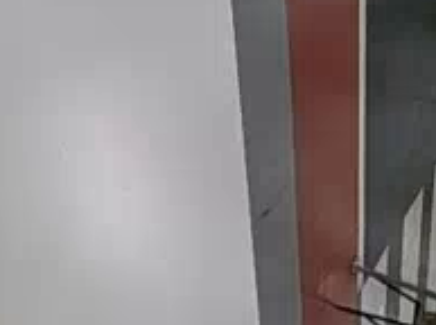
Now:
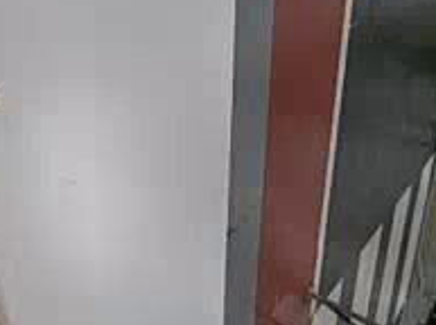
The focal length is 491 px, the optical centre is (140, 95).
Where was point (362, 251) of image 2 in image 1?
[405, 218]
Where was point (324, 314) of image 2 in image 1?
[372, 287]
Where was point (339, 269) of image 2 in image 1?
[384, 238]
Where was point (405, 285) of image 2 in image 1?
out of view
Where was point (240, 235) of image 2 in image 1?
[276, 215]
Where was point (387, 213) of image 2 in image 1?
[427, 175]
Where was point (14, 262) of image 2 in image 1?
[2, 250]
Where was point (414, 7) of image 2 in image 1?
out of view
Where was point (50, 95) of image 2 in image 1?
[18, 57]
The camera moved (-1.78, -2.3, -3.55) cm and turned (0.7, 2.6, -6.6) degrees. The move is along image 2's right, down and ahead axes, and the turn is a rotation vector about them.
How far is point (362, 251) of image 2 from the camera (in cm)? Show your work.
Match in image 1: (405, 218)
Lens distortion: small
Corrected for the turn = (405, 218) rotated by (-0.7, -2.6, 6.6) degrees = (362, 249)
Shift in y = 249 − 251 = -2 px, too small to triangulate
Depth by eye ≈ 421.4 cm
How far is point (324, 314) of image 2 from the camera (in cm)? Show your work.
Match in image 1: (372, 287)
Lens distortion: small
Corrected for the turn = (372, 287) rotated by (-0.7, -2.6, 6.6) degrees = (323, 314)
Shift in x = 323 − 324 = -1 px, too small to triangulate
Depth by eye ≈ 383.2 cm
